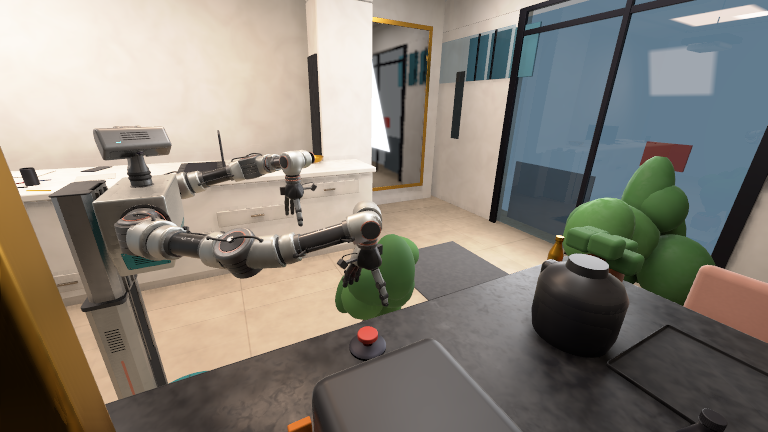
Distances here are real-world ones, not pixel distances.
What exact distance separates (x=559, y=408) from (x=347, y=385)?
654mm

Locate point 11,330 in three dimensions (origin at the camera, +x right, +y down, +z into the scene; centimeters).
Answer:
(-9.4, 2.9, 7.7)

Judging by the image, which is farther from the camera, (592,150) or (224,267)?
(592,150)

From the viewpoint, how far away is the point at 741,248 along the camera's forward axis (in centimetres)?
231.4

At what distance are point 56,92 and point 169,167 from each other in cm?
129.1

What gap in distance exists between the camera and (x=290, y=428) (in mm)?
652

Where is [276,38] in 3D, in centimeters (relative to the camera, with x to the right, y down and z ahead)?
(-131.9, -217.8, 372.7)

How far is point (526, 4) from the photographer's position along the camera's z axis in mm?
3559

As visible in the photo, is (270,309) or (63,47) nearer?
(270,309)

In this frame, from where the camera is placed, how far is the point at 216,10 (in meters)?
3.381

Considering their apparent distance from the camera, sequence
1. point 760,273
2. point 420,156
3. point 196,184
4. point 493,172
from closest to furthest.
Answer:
point 196,184 < point 760,273 < point 493,172 < point 420,156

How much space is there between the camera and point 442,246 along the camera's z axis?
3.647m

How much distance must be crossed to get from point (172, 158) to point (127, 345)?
3189 mm

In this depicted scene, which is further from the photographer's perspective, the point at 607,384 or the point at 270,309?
the point at 270,309

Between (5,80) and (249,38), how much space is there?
7.375ft

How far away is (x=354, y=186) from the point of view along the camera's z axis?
3316mm

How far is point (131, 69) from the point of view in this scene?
10.536ft

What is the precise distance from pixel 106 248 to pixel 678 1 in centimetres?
395.6

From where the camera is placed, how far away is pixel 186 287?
275.7cm

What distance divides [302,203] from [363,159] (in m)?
1.122

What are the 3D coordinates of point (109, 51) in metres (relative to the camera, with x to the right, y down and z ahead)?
(-2.796, -1.676, 3.093)

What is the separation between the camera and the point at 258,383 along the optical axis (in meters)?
0.853

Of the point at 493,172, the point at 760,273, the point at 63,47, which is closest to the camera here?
the point at 760,273
